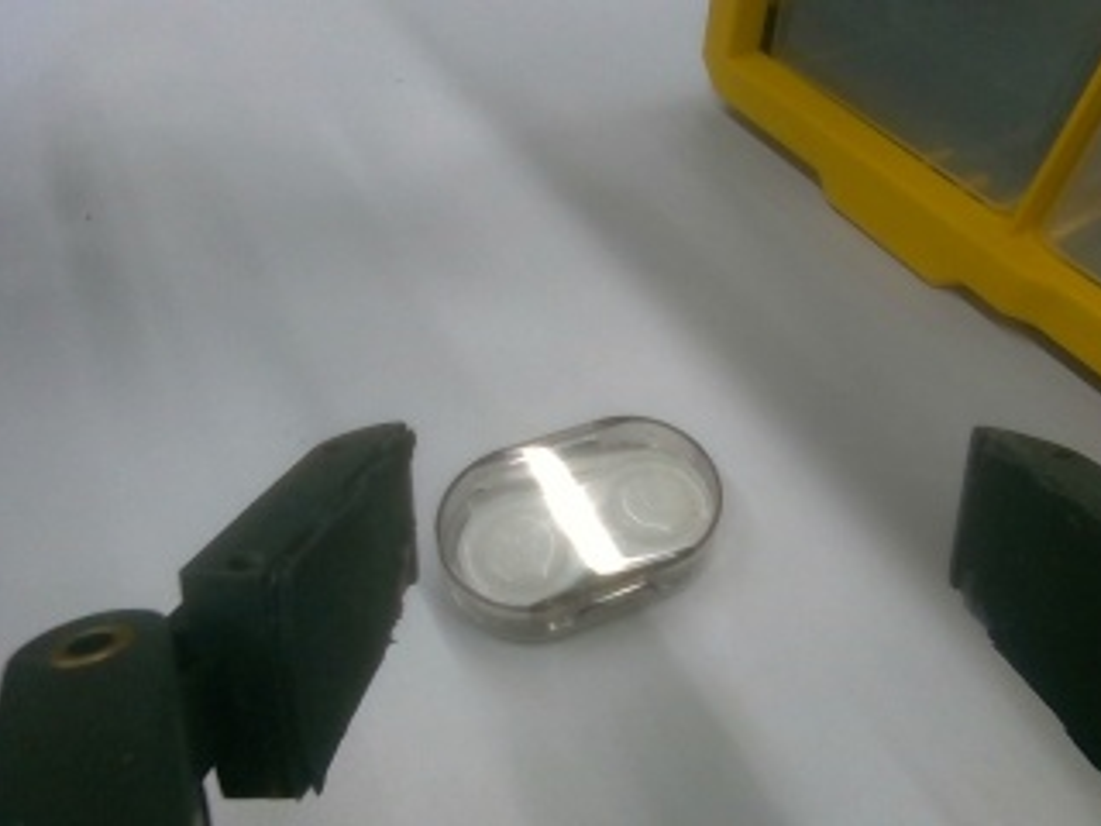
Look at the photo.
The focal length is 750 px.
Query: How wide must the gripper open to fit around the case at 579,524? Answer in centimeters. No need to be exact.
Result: About 4 centimeters
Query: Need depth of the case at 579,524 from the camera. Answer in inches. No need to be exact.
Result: About 6 inches
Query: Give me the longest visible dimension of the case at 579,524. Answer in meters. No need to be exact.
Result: About 0.06 meters
